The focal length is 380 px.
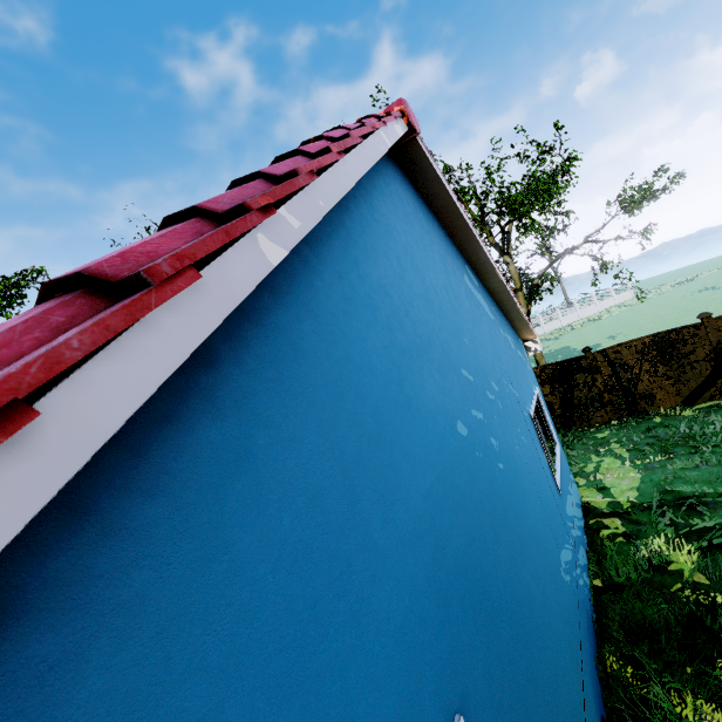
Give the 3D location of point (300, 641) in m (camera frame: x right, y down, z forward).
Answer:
(-0.20, 0.92, 1.25)

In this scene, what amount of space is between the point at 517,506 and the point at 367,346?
2780mm

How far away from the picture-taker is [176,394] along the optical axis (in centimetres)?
116

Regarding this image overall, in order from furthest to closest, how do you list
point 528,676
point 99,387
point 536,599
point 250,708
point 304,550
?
1. point 536,599
2. point 528,676
3. point 304,550
4. point 250,708
5. point 99,387

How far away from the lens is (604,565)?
646 cm

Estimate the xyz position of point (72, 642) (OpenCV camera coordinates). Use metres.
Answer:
(-0.60, 0.59, 0.80)

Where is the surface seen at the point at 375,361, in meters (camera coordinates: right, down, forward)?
(0.09, 0.00, 2.29)

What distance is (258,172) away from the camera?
161 centimetres

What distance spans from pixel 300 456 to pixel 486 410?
3025mm

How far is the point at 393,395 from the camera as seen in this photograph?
234cm

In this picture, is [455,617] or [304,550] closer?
[304,550]

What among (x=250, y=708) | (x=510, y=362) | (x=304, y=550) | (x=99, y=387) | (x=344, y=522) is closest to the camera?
(x=99, y=387)

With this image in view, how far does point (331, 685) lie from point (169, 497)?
2.91 feet

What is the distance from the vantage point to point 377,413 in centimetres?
212

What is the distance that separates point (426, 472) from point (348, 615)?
1.07m

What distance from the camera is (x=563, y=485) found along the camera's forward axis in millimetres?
6795

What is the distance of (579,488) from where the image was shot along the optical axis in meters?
8.98

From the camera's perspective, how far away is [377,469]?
6.39 feet

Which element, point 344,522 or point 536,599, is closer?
point 344,522

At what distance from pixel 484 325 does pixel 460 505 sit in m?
3.32

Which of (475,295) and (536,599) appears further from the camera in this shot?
(475,295)

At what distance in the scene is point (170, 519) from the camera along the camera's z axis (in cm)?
103

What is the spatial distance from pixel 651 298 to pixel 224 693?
5626 centimetres
